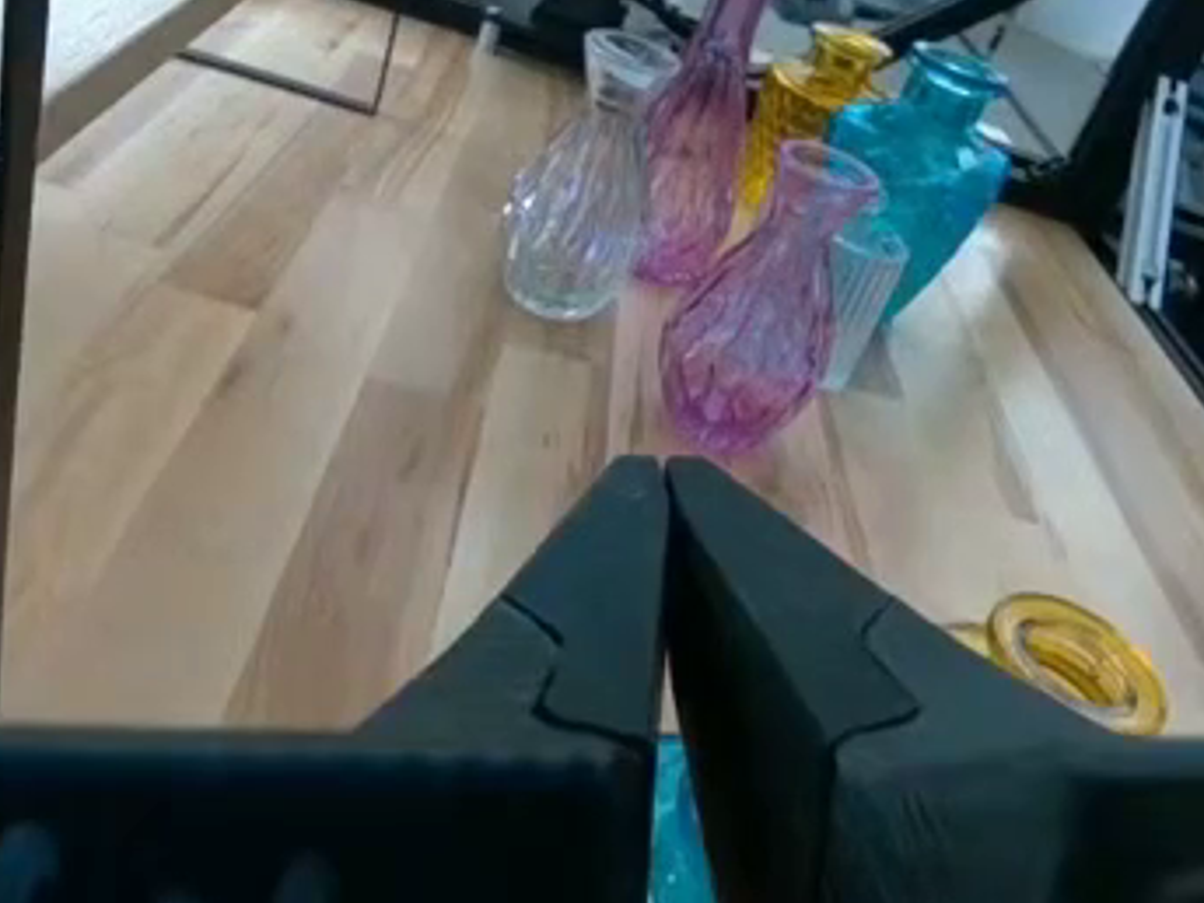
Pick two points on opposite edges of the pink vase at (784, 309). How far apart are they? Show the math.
Actual size ~ 4.7 cm
Edge pixels: (719, 267), (831, 339)
Size in pixels = sqrt((831 - 719)**2 + (339 - 267)**2) = 133 px
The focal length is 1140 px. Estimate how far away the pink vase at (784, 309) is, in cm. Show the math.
Depth = focal length * actual size / size in pixels = 1140 * 4.7 / 133 = 40.3 cm
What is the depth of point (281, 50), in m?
0.622
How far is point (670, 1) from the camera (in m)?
0.772
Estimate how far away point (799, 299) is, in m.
0.397
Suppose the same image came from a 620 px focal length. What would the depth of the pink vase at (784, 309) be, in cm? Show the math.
Depth = focal length * actual size / size in pixels = 620 * 4.7 / 133 = 21.9 cm
